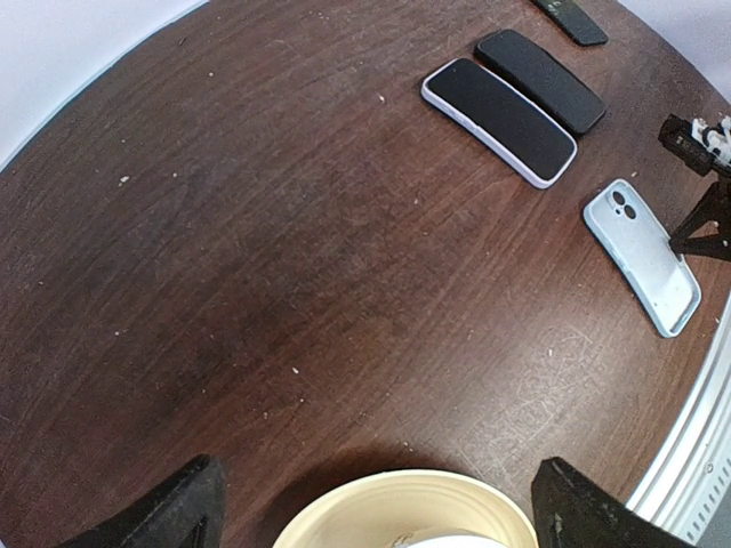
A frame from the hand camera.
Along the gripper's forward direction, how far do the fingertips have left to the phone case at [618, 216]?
25.2 cm
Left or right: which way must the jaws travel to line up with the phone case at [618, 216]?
right
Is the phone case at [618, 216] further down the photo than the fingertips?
no
